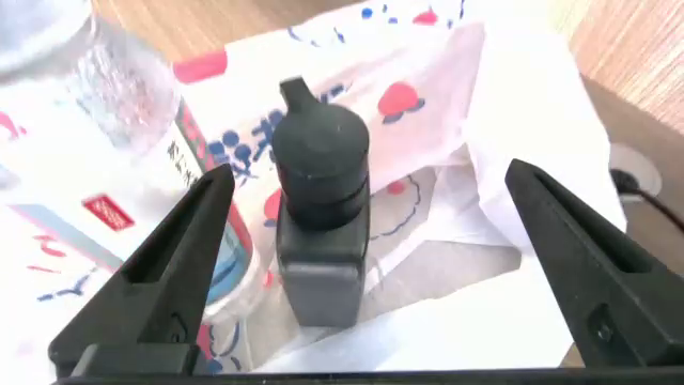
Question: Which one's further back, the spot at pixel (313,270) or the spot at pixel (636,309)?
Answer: The spot at pixel (313,270).

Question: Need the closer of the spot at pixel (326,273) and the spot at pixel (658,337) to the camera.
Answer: The spot at pixel (658,337).

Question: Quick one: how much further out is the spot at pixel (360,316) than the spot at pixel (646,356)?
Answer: 0.147 m.

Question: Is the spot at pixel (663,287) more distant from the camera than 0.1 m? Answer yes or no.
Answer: No.

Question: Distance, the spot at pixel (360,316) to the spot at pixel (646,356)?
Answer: 0.160 m.

